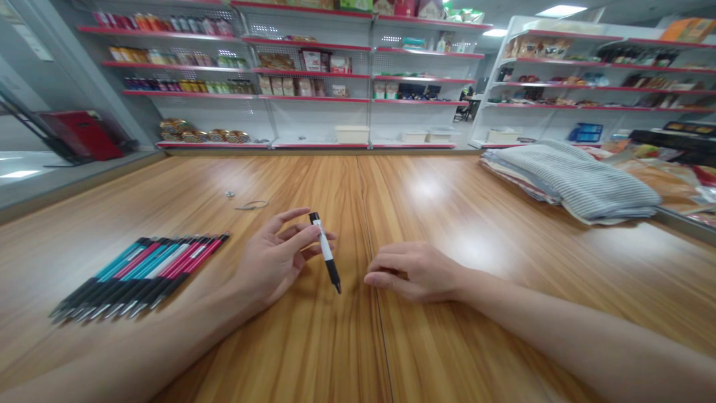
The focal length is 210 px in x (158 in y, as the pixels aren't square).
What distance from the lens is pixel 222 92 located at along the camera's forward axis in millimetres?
2293

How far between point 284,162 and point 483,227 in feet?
1.970

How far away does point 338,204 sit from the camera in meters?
0.449

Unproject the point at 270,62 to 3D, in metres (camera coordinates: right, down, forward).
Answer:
(-0.915, -1.924, 2.126)

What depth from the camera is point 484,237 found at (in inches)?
13.54

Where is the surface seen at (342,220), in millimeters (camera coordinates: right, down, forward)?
(-27, 46, 402)

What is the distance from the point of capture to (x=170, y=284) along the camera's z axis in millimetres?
293

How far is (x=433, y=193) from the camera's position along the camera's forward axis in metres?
0.492

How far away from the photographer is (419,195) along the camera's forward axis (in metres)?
0.486

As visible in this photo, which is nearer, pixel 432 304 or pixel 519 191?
pixel 432 304

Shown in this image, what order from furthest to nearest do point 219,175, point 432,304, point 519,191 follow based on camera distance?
point 219,175 > point 519,191 > point 432,304

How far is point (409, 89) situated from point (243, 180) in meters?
2.572

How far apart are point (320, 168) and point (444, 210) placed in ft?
1.265

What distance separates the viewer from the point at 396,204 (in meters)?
0.450

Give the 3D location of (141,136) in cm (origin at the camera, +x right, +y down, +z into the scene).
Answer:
(-266.8, -108.2, 279.4)

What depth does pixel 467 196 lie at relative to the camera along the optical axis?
47.6cm

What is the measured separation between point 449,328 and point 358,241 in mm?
181

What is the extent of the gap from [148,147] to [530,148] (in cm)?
393.4

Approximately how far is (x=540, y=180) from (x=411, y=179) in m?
0.305

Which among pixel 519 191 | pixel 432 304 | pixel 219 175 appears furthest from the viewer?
pixel 219 175

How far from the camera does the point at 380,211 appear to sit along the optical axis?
428 mm

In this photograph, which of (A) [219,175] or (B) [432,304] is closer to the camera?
(B) [432,304]
